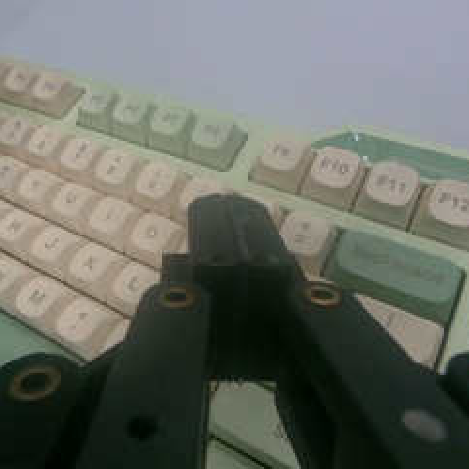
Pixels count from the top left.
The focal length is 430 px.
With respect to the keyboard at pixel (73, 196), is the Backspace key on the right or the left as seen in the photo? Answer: right
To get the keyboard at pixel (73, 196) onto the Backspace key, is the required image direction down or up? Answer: down
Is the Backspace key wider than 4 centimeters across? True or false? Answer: false
